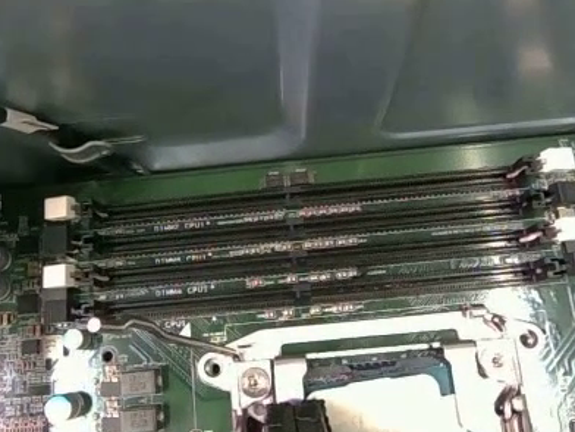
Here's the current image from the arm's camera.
Does pixel (377,166) fall at a range of less than 10 cm from the camera? Reply YES or NO.
NO
Straight-line distance, pixel (518,299) to pixel (377,166)? (in cm) Round it. Tell me briefly.
Straight-line distance, pixel (518,299) to pixel (377,166): 6 cm.
What's the depth to pixel (311,115)? (in cm) Round it. Answer in a sentence.
In camera coordinates, pixel (311,115) has a depth of 17 cm.
